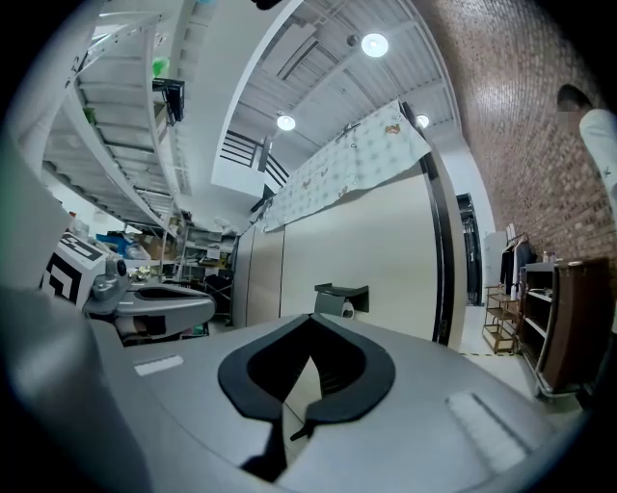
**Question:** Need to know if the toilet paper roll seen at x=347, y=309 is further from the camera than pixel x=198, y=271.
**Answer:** no

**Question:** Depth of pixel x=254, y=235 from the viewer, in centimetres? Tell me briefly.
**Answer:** Pixel x=254, y=235 has a depth from the camera of 168.6 centimetres.

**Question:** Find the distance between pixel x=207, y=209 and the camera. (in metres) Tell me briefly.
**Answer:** Seen from the camera, pixel x=207, y=209 lies at a depth of 3.055 metres.

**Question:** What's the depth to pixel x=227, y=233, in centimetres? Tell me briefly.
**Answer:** The estimated depth of pixel x=227, y=233 from the camera is 314.0 centimetres.

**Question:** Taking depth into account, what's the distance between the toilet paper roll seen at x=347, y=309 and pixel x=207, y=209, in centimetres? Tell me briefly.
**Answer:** The distance separating the toilet paper roll seen at x=347, y=309 and pixel x=207, y=209 is roughly 378.1 centimetres.

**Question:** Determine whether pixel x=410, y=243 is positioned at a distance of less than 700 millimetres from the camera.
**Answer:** yes

